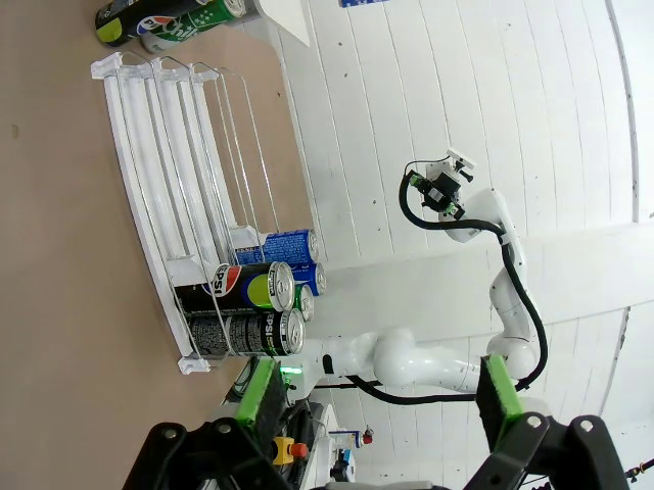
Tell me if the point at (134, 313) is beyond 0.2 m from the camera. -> yes
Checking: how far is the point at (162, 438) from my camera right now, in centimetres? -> 8.6 cm
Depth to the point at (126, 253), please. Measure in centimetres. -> 35.5 cm
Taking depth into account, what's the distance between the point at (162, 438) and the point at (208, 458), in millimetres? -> 14 mm
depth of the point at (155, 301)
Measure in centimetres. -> 39.5 cm
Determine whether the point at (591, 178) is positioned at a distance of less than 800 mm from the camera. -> no
